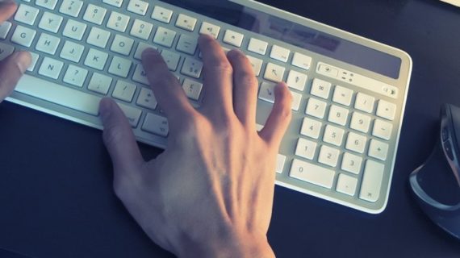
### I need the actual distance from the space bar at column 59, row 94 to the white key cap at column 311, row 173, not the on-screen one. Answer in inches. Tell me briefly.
Somewhere around 8.0 in.

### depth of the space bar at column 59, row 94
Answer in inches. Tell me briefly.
Estimated at 21.2 in.

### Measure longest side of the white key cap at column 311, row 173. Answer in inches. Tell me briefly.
Estimated 1.4 in.

